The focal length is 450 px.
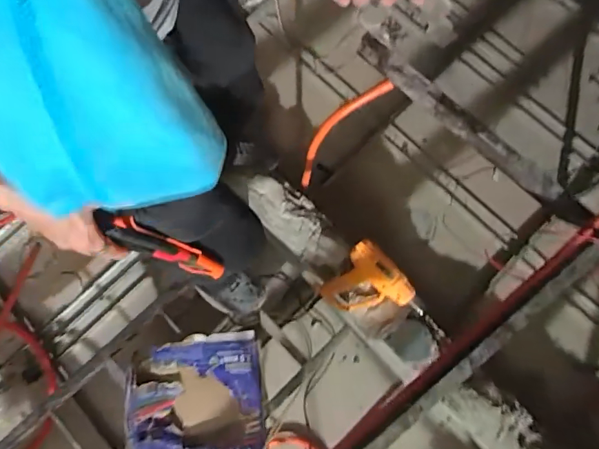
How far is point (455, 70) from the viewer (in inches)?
76.70

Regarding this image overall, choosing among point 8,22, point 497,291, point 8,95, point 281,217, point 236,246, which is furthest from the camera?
point 497,291

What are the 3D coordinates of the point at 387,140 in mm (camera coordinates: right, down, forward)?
(337, -322, 1750)

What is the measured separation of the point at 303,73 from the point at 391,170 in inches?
20.16

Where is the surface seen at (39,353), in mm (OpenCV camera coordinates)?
(-847, 421, 1404)

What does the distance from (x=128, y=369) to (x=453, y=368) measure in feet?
2.49

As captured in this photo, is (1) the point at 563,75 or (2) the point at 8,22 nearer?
(2) the point at 8,22

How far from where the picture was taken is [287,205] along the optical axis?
1.36 m

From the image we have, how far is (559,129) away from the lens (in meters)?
1.83

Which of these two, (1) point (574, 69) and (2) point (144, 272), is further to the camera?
(1) point (574, 69)

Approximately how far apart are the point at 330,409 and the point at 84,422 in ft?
2.45

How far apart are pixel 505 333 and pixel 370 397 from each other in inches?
28.02

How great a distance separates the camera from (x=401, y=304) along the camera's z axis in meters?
1.24

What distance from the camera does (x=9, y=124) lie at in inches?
6.76

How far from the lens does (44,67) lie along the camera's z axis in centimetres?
15.1

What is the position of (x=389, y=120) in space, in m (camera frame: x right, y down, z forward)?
(0.337, -0.393, 1.713)

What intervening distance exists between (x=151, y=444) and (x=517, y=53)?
6.595ft

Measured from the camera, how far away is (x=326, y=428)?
4.547ft

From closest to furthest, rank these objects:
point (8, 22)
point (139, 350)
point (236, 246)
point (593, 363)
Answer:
point (8, 22) < point (236, 246) < point (139, 350) < point (593, 363)

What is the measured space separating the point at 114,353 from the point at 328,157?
3.285 ft

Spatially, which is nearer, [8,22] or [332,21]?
[8,22]

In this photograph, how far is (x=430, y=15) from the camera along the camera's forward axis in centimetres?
187.3

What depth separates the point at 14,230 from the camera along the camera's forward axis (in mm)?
1511
